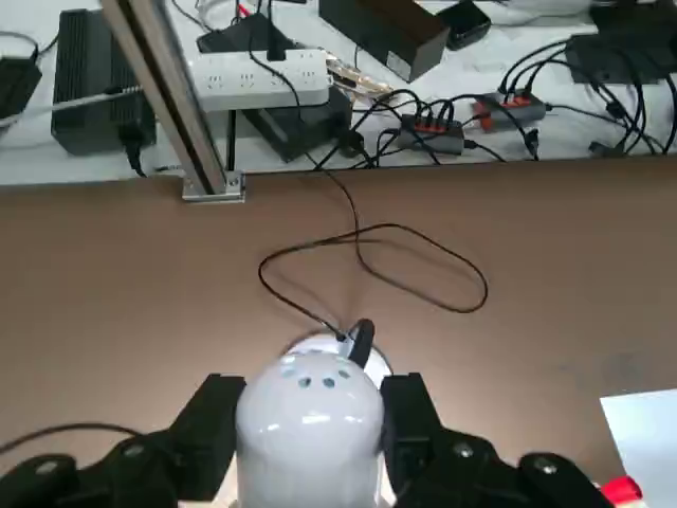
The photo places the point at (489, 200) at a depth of 57.7 cm.
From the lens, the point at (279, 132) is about 55.2 cm away.
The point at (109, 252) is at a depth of 52.6 cm.
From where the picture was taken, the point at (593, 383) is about 47.5 cm away.
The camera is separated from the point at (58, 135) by 54.2 cm.
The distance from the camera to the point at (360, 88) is 65.9 cm.
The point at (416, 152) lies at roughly 61.7 cm from the camera.
